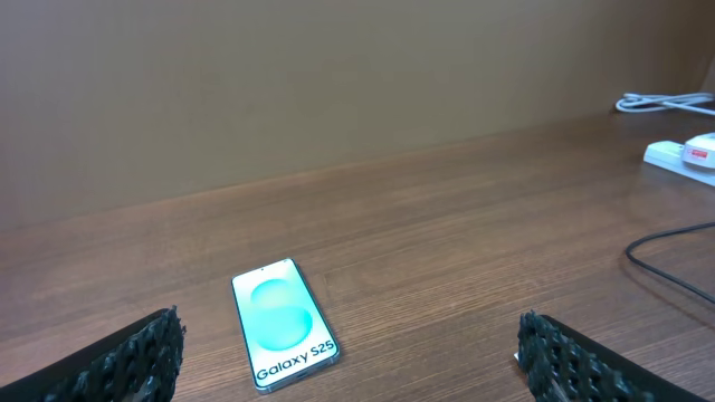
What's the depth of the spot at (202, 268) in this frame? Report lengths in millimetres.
418 millimetres.
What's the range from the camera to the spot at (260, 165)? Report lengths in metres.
0.613 metres.
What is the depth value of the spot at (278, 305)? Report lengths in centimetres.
34.2 centimetres.
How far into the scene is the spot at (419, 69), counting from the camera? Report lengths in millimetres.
618 millimetres.
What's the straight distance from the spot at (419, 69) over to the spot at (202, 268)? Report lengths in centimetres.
46.1 centimetres.
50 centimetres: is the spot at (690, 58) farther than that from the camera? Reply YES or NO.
YES.
